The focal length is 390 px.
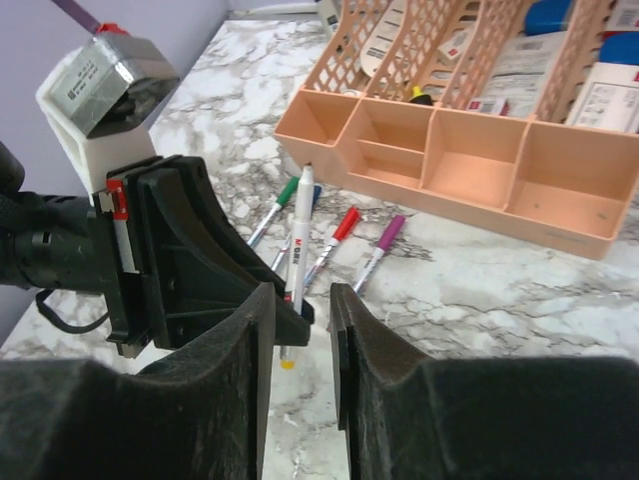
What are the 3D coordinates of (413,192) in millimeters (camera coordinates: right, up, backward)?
(91, 48, -387)

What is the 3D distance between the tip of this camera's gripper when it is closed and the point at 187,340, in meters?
0.11

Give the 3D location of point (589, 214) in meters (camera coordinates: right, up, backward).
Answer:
(0.240, 0.024, -0.348)

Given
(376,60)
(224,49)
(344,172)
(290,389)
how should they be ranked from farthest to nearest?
(224,49) → (376,60) → (344,172) → (290,389)

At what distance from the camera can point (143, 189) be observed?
183 millimetres

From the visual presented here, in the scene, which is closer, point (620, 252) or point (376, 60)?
point (620, 252)

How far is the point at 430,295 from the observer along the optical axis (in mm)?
375

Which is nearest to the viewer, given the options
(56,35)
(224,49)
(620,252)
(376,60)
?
(620,252)

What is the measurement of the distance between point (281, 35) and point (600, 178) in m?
0.53

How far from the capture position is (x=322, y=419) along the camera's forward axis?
36.5 centimetres

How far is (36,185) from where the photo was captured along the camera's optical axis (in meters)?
0.60

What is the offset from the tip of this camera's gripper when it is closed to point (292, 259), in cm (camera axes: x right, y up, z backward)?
(-0.9, 0.9, -6.5)

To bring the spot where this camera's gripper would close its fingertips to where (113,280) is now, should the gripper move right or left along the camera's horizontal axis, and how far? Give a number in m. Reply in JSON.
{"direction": "left", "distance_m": 0.097}

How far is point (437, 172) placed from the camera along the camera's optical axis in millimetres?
396

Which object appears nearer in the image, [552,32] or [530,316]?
[530,316]

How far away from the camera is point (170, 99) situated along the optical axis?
70.6 centimetres

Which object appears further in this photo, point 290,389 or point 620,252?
point 290,389

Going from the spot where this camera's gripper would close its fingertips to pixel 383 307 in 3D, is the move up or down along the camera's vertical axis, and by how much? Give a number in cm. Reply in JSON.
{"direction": "down", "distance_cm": 4.6}

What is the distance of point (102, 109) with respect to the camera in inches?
6.47

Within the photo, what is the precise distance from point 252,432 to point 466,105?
0.42m

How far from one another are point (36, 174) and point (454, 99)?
1.999ft

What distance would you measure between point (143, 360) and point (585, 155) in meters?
0.51

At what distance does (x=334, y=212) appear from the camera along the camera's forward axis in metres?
0.46

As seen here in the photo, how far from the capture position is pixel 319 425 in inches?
14.36

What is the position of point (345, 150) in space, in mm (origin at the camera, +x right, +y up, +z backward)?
(25, 93, -401)

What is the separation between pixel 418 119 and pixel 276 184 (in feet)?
0.68

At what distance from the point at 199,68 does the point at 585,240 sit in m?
0.67
